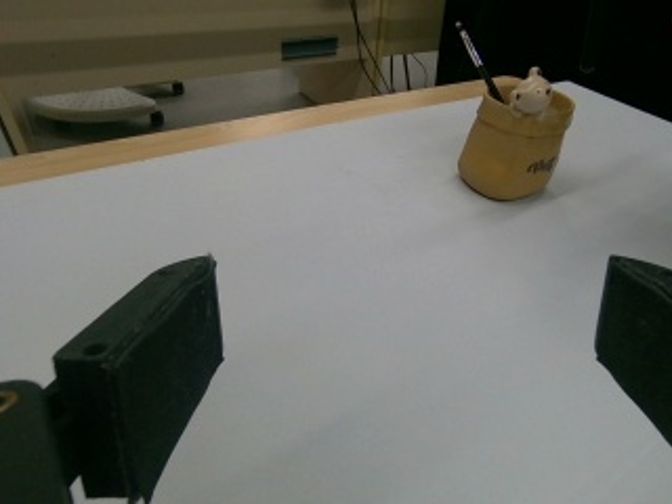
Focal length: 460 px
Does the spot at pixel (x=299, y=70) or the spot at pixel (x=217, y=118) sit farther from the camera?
the spot at pixel (x=299, y=70)
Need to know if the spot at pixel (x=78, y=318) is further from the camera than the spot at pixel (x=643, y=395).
yep
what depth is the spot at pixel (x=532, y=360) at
250 millimetres
